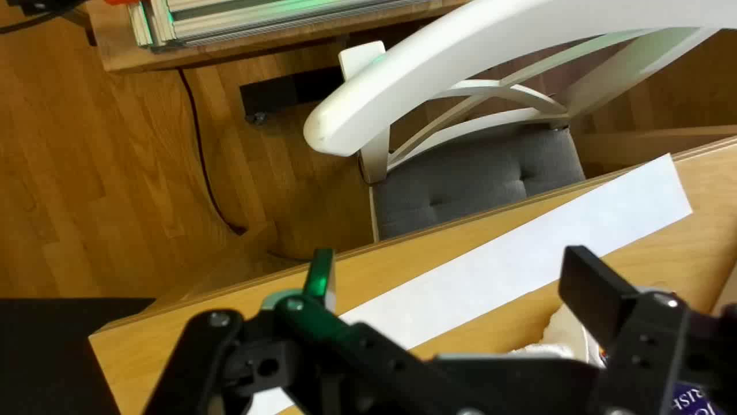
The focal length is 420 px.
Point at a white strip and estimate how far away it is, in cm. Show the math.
Pixel: (635, 203)
Edges: (504, 234), (531, 290)
Span in the image = sqrt((531 - 504)^2 + (290 - 234)^2) = 62 px
Physical span ≈ 7.1 cm
Depth = focal length * physical span / span in the image = 420 * 7.1 / 62 = 48.1 cm
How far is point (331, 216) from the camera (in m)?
1.21
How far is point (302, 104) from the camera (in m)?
1.16
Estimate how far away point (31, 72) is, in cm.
114.5
